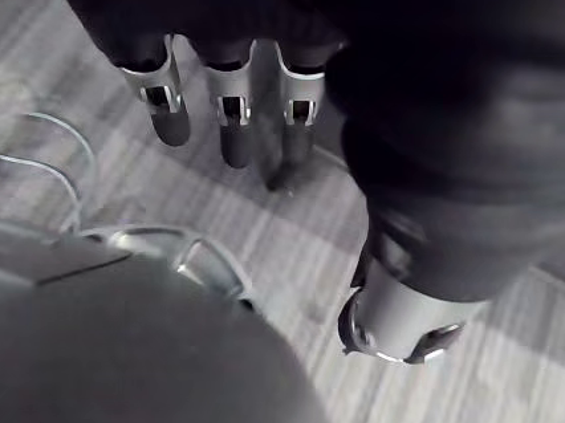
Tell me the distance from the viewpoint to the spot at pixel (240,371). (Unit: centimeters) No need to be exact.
15 centimeters

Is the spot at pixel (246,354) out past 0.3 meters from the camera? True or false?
False

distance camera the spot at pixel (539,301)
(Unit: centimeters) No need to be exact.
72 centimeters

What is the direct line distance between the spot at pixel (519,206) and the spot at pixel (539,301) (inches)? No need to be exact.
31 inches

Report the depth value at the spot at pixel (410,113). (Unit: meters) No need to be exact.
0.06 meters

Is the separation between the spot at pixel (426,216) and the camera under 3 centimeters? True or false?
False

